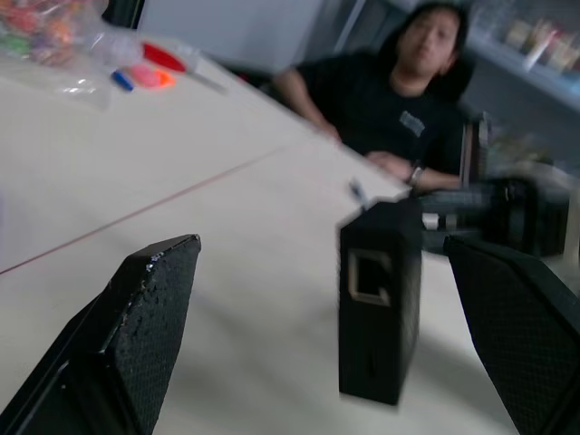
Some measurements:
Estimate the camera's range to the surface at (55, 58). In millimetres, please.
364
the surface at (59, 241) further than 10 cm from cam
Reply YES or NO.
YES.
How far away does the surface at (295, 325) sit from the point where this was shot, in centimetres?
24.3
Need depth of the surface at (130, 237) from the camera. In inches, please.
9.5
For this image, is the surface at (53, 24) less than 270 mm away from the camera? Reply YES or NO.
NO.
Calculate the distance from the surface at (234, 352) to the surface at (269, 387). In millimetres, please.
27
